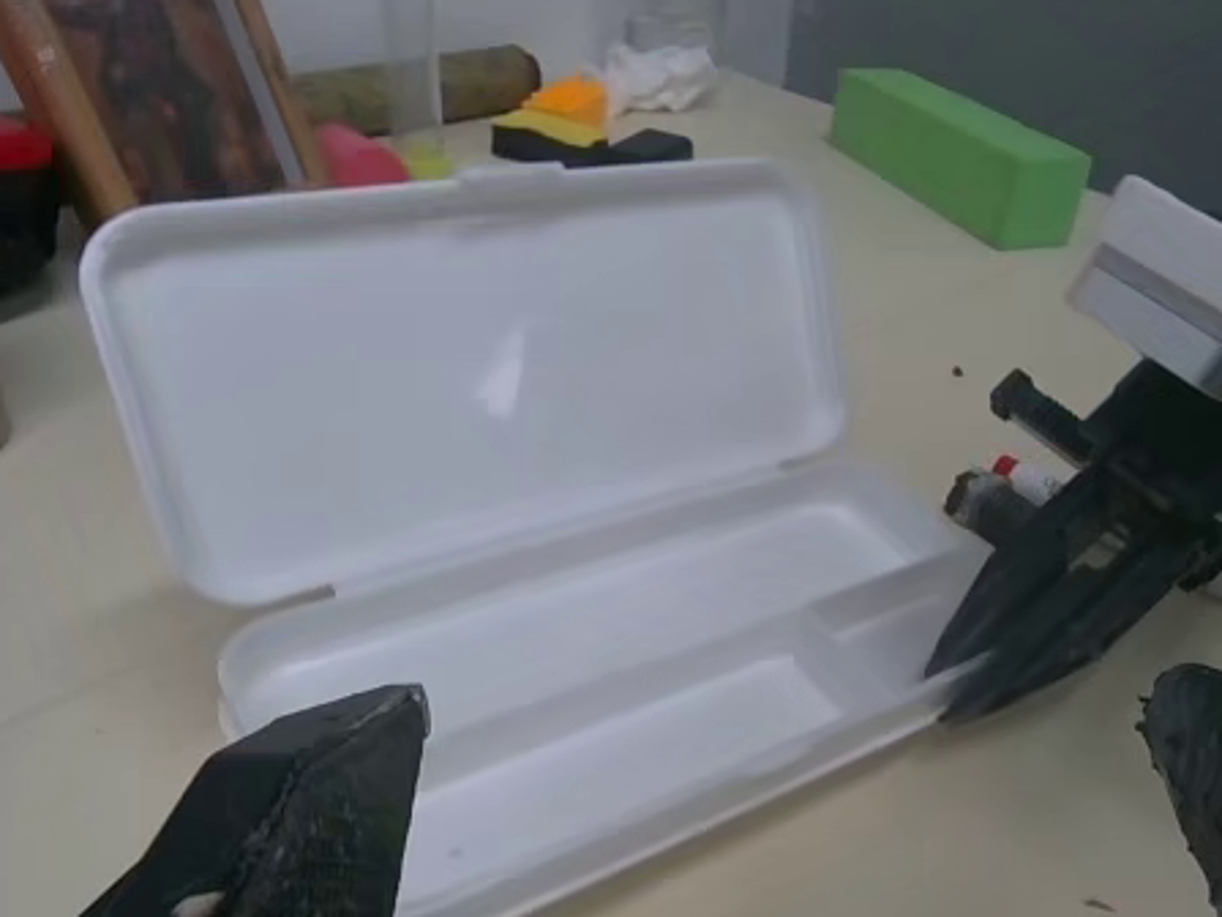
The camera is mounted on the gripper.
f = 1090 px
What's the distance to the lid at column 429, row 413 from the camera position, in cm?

The depth is 29.6 centimeters.

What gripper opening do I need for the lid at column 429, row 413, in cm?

About 9.9 centimeters across.

